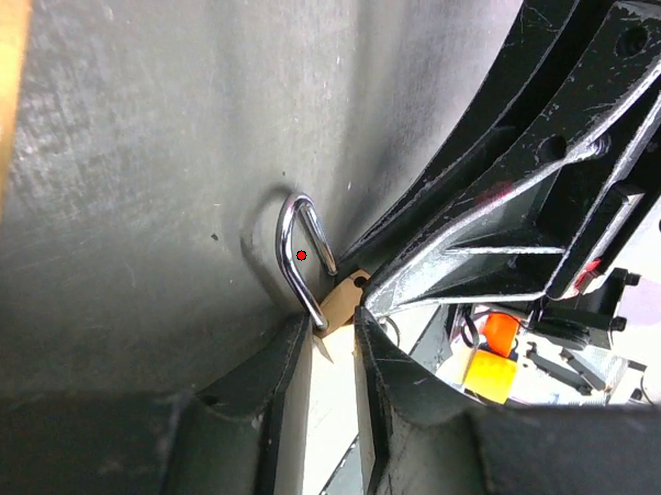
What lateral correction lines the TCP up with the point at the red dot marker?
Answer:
Best guess: 0.4 inches left.
